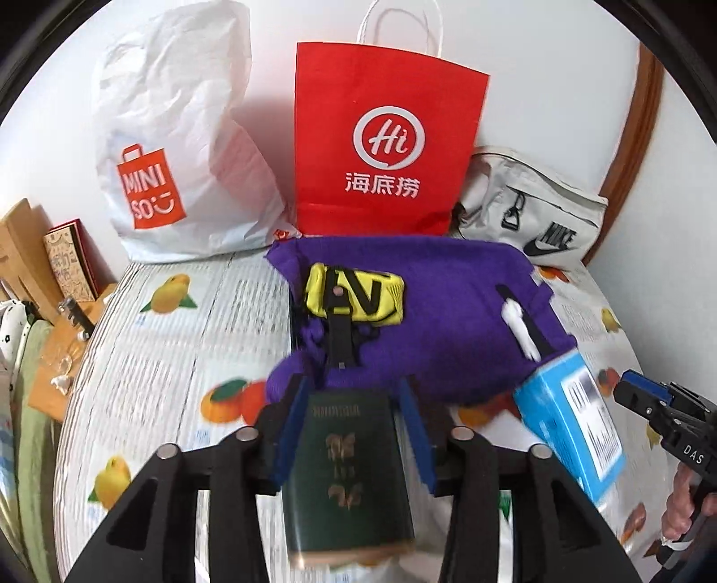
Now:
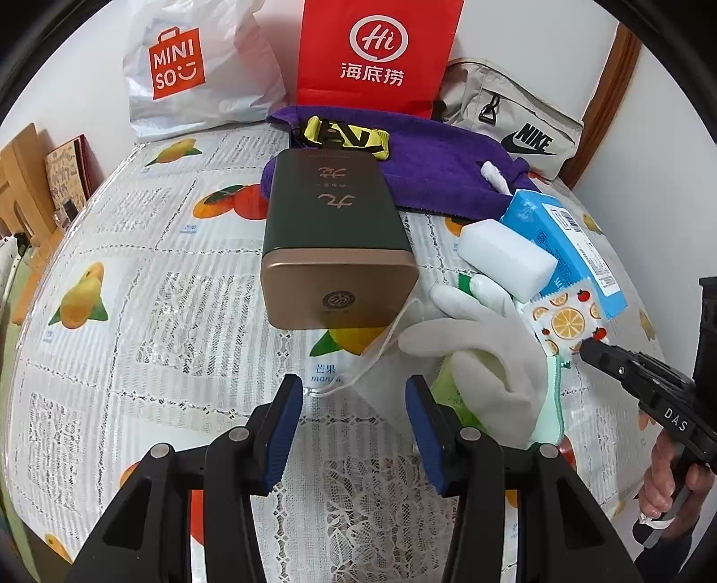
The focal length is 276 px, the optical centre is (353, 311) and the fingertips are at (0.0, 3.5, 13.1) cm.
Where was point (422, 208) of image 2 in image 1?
[437, 394]
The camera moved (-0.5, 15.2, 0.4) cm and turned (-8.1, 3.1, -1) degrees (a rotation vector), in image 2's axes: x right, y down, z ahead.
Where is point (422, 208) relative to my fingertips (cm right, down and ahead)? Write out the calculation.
In image 1: (437, 394)
Lens distortion: too large to triangulate
Estimated depth ≈ 24.4 cm
Right of the camera ≈ 6.5 cm
Down from the camera ≈ -9.8 cm
From the fingertips = (right, down, depth) - fingertips = (6.5, -9.8, 24.4) - (0.0, 3.5, 13.1) = (6.5, -13.3, 11.3) cm
Would the fingertips close on that exact spot? no
